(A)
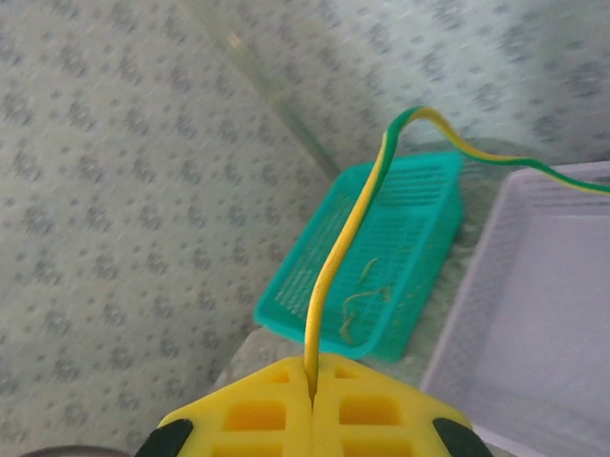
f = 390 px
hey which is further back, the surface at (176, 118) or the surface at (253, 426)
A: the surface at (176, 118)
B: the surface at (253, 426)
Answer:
A: the surface at (176, 118)
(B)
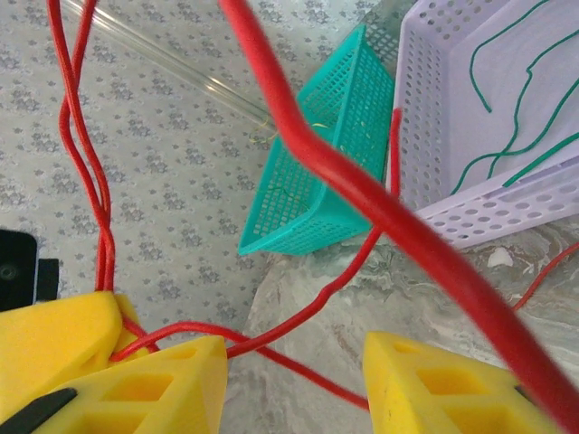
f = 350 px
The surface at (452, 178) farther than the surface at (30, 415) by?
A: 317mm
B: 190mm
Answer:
A: 317mm
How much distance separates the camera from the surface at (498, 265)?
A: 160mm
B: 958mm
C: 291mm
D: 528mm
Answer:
C: 291mm
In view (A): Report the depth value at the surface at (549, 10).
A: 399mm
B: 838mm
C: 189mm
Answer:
A: 399mm
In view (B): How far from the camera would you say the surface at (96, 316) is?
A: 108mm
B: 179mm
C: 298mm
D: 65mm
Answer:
A: 108mm
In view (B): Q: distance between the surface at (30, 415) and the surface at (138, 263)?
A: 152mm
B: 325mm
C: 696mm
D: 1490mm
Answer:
C: 696mm
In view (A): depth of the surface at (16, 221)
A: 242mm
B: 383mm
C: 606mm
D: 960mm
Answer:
C: 606mm
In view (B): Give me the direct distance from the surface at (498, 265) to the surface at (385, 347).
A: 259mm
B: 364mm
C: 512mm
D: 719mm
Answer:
A: 259mm
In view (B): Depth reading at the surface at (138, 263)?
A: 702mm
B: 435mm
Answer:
A: 702mm
